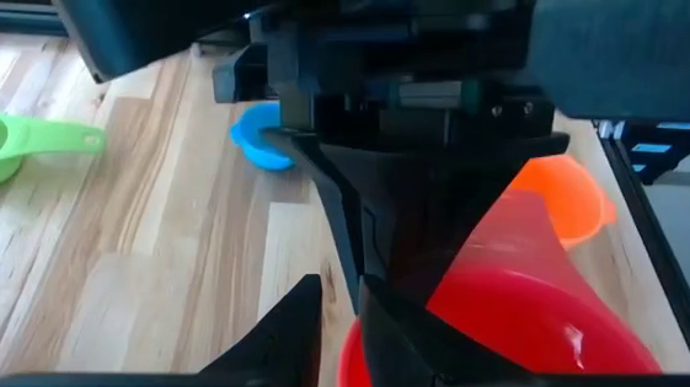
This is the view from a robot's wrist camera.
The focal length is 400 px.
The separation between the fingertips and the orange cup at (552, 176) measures 10.8 inches.
